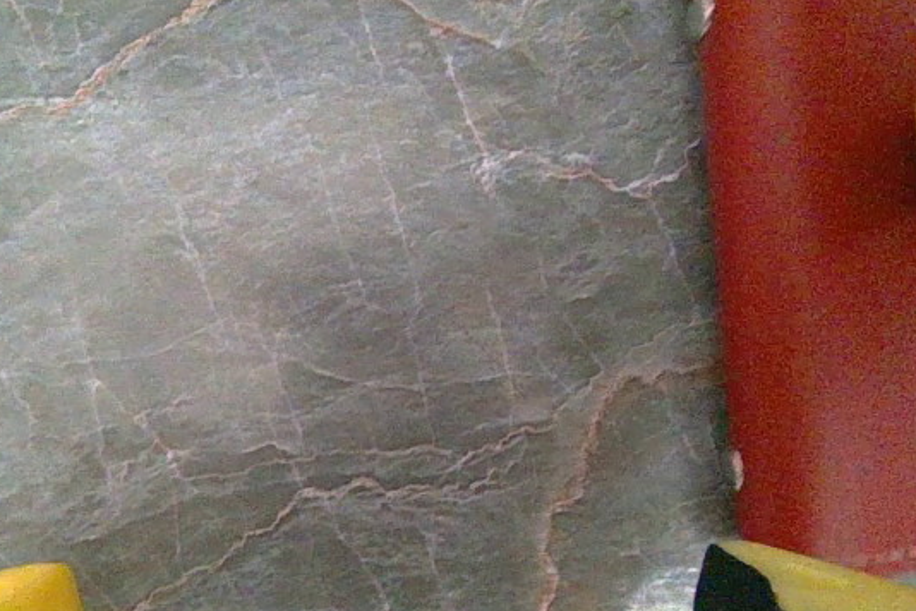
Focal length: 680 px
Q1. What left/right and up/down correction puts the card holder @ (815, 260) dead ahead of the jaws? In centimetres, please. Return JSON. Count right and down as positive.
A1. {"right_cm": 6.0, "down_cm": -4.0}

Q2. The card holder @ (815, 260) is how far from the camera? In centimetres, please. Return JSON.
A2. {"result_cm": 9.4}

